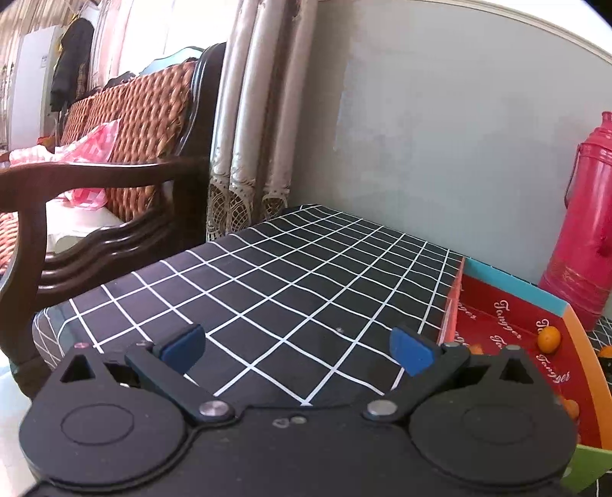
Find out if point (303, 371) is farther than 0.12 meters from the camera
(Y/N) Y.
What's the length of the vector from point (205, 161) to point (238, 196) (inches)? 6.5 inches.
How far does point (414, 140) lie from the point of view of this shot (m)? 0.497 meters.
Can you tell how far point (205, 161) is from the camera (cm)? 63.0 centimeters.
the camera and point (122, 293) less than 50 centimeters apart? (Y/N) Y.
